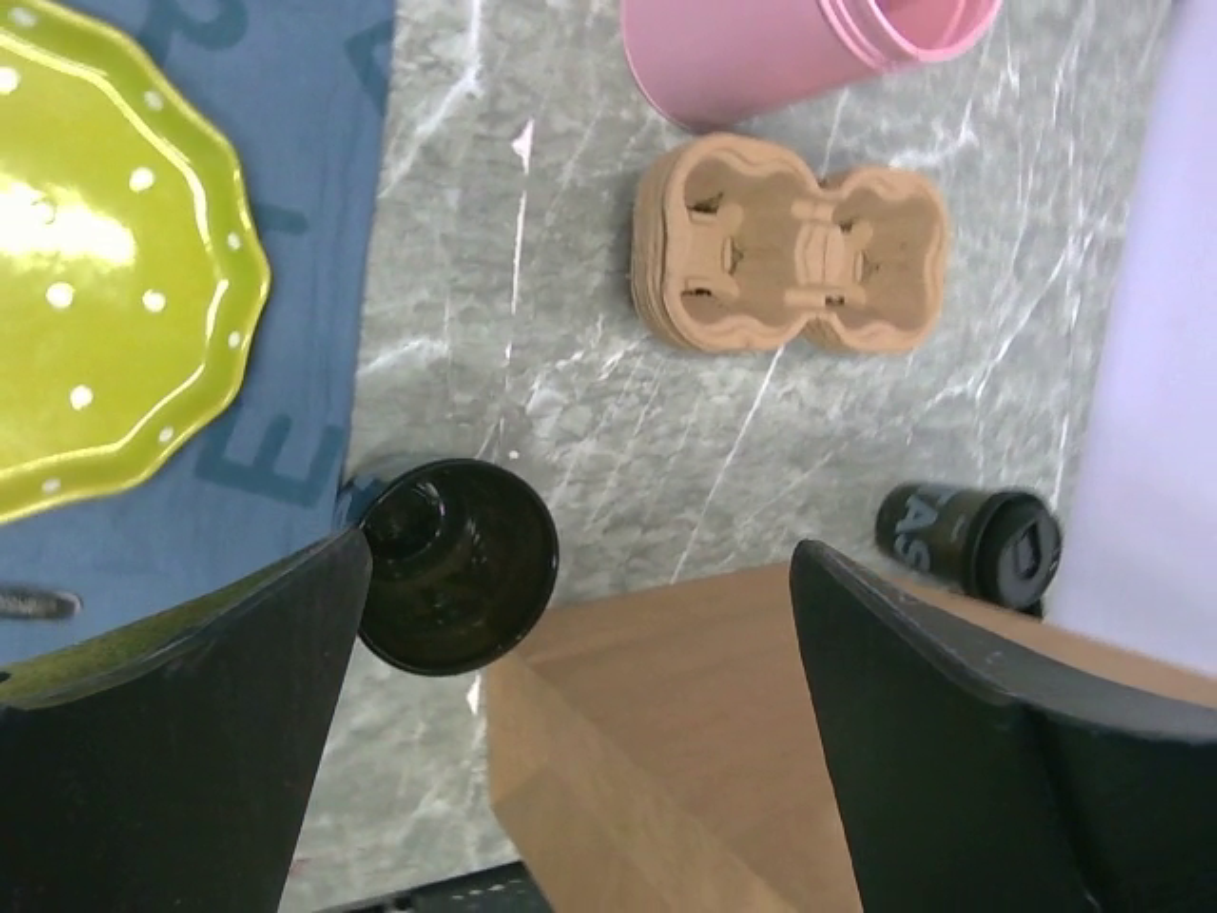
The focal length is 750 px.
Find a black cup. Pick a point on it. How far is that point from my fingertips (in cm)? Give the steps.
Where the fingertips would meet: pixel (576, 550), depth: about 14.9 cm
Black cup: pixel (991, 543), depth: about 48.2 cm
Forward = object depth - fingertip depth = 48.2 - 14.9 = 33.3 cm
Right of the fingertips: about 25.7 cm
Down from the fingertips: about 3.6 cm
Distance = sqrt(forward^2 + right^2 + down^2) = sqrt(33.3^2 + 25.7^2 + 3.6^2) = 42.2 cm
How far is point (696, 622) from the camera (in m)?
0.413
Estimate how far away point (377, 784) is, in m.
0.404
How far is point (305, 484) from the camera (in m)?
0.353
